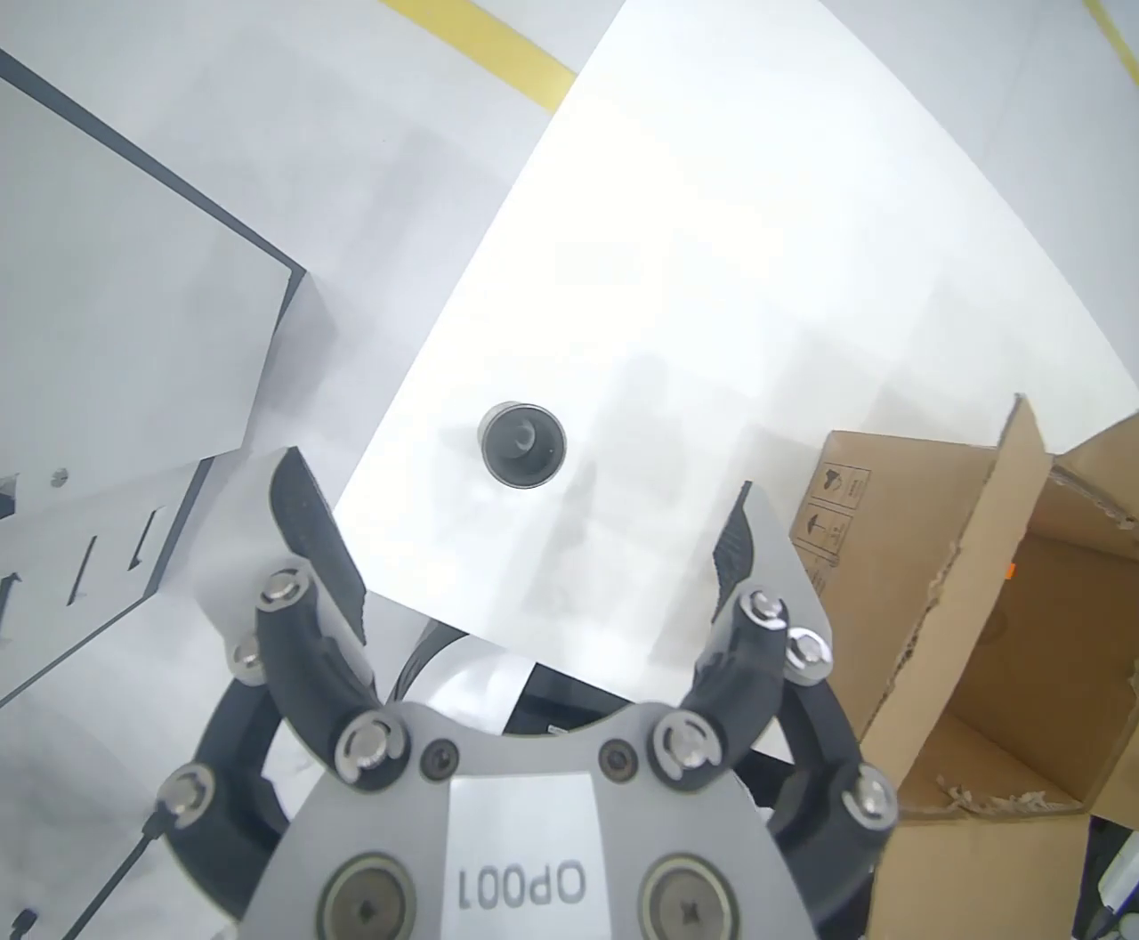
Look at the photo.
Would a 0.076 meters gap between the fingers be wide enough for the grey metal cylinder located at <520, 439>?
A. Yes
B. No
A
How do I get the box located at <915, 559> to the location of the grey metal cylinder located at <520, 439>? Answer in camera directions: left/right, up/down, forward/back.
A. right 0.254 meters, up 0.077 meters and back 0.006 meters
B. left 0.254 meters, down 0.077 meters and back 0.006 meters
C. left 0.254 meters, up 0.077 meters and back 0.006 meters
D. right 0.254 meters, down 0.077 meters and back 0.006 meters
C
